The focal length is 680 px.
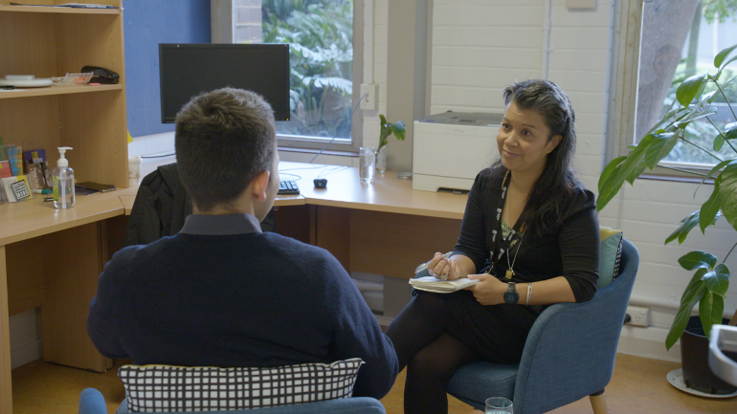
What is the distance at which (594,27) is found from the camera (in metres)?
2.92

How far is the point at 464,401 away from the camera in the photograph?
197cm

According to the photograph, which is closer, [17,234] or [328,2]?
[17,234]

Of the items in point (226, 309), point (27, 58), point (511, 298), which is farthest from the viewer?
point (27, 58)

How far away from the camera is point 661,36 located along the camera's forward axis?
2.98 metres

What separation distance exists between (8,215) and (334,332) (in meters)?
1.67

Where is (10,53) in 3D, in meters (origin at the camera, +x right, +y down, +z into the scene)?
(-1.40, -0.60, 2.66)

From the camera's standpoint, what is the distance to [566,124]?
200 cm

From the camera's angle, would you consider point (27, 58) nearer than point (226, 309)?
No

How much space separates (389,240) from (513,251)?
1.31 meters

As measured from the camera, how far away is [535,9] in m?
3.02

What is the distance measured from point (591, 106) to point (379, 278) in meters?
1.41

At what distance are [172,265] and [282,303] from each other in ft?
0.63

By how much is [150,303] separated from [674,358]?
2655 mm

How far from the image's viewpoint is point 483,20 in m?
3.12

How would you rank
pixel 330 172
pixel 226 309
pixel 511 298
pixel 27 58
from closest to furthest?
pixel 226 309 → pixel 511 298 → pixel 27 58 → pixel 330 172

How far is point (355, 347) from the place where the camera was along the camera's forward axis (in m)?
1.22

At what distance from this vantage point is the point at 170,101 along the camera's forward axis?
281cm

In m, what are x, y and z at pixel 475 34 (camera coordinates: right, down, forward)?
(0.49, -0.79, 3.15)

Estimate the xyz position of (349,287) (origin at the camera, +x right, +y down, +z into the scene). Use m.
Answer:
(-0.03, 0.14, 1.21)

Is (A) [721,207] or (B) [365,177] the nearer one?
(A) [721,207]

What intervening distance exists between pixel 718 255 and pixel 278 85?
2033 mm

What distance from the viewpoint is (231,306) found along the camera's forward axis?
1113 millimetres
